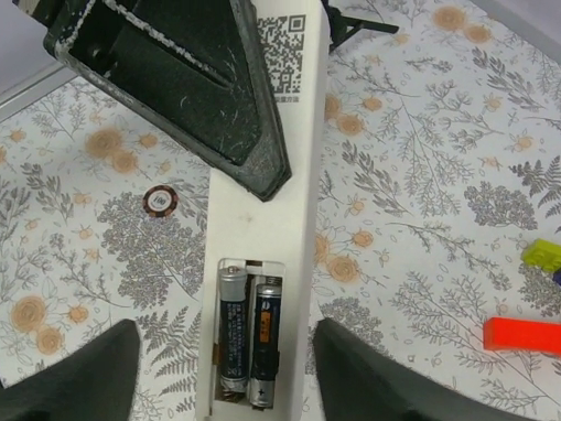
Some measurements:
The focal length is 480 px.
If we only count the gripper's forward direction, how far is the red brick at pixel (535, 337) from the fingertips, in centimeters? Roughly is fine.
14 cm forward.
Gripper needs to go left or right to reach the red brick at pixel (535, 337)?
Confirmed: right.
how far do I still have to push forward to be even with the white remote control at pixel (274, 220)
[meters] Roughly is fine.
Still 0.03 m.
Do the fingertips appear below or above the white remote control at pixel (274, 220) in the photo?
The fingertips appear below the white remote control at pixel (274, 220) in the photo.
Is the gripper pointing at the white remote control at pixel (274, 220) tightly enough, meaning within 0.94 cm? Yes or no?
no
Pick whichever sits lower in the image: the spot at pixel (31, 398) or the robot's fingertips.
The spot at pixel (31, 398) is lower in the image.
